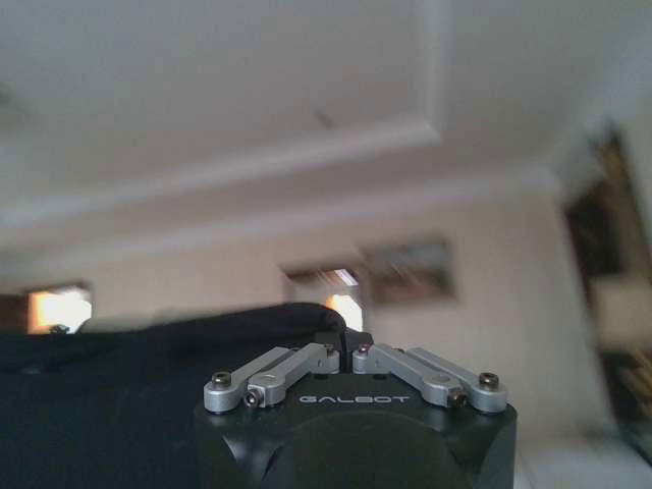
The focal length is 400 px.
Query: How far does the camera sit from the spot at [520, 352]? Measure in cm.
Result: 293.7 cm from the camera.
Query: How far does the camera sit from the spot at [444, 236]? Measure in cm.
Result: 321.1 cm from the camera.
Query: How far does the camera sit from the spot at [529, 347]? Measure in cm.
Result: 293.2 cm from the camera.
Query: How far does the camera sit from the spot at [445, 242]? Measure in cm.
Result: 319.7 cm from the camera.
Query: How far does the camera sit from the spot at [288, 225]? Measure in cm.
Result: 349.2 cm from the camera.
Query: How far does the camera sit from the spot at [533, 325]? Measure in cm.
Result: 295.9 cm from the camera.
